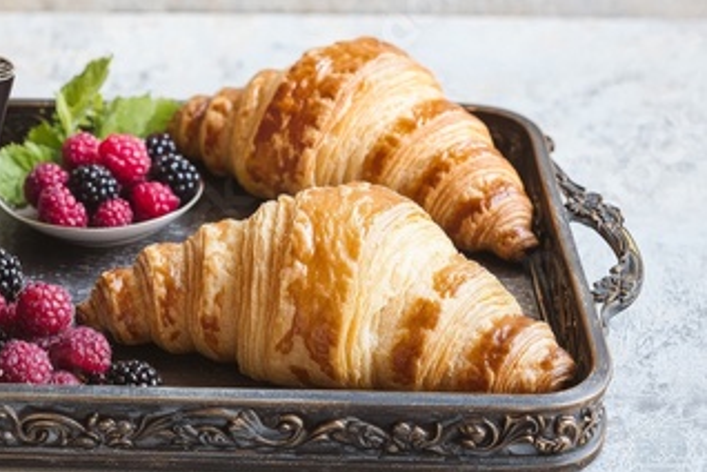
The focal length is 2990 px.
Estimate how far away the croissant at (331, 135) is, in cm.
104.1
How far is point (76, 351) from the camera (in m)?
0.94
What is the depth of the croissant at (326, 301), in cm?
94.3
